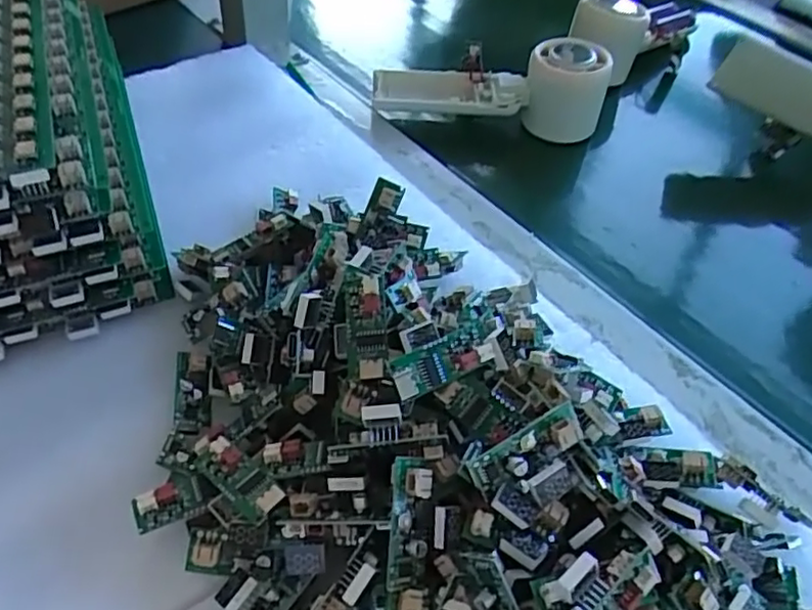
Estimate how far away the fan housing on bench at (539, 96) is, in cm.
47.4
